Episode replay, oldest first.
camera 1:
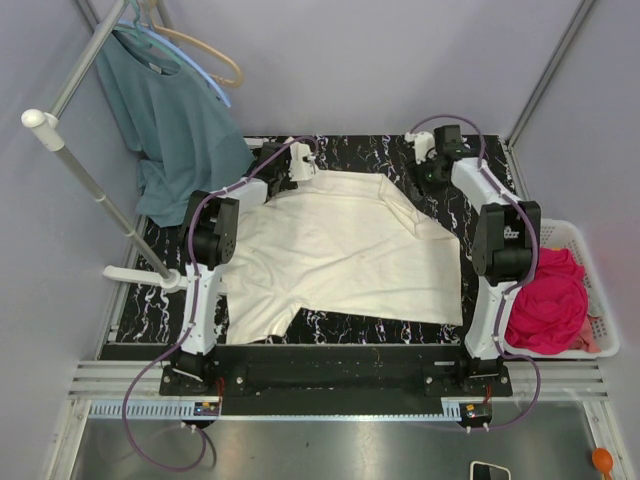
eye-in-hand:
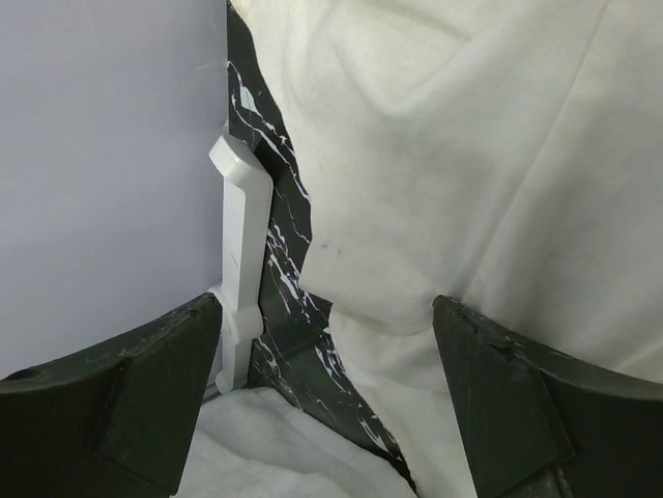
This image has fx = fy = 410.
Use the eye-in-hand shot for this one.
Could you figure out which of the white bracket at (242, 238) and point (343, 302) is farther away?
white bracket at (242, 238)
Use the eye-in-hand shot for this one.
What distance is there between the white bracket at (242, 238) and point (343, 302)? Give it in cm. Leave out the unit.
10.6
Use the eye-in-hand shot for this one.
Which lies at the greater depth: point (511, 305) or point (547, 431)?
point (511, 305)
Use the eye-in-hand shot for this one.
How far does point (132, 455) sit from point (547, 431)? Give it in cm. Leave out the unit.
8.3
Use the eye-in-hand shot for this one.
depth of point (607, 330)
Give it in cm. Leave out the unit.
10.2
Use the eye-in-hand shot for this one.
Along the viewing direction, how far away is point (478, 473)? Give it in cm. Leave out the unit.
10.9
